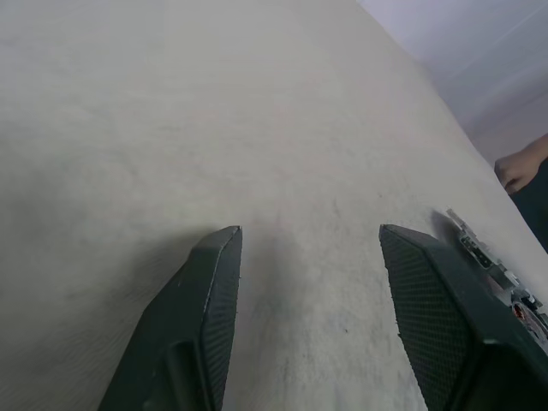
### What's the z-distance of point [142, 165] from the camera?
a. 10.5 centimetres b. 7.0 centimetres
a

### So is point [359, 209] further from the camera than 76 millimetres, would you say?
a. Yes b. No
a

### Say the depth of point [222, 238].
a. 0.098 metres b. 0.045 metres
a

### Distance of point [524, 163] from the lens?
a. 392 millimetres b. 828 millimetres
b

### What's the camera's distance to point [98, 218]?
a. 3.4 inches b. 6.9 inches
a

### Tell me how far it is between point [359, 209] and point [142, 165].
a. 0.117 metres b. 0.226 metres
a

